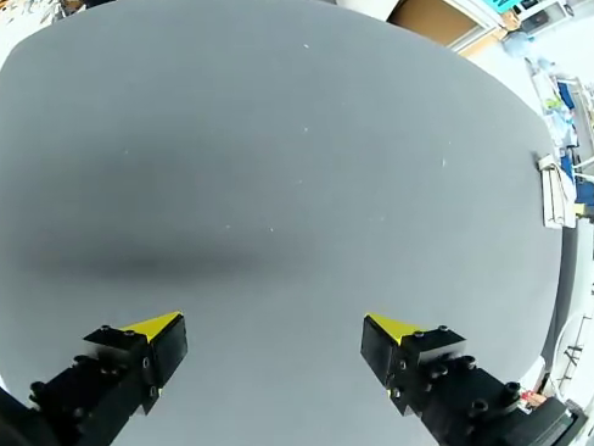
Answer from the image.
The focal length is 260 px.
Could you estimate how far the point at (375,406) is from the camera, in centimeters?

roughly 24 cm

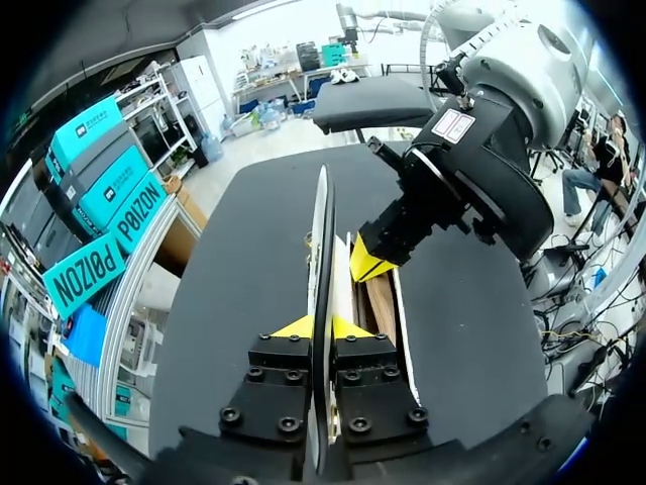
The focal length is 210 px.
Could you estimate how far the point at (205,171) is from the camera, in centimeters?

roughly 290 cm

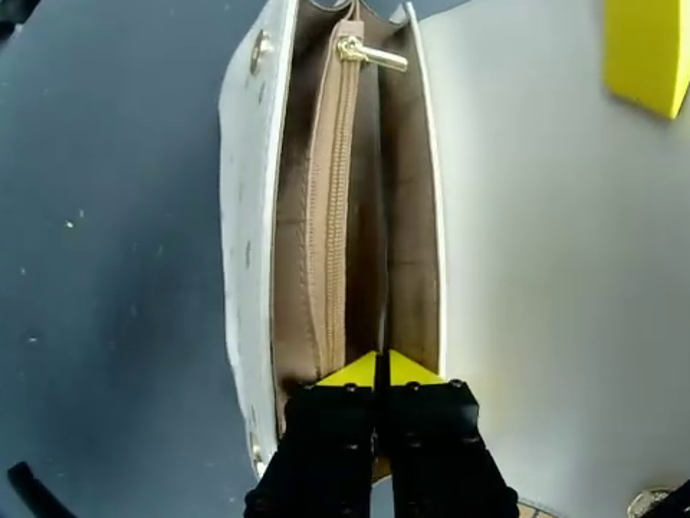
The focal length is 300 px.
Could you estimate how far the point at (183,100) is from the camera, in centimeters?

roughly 16 cm

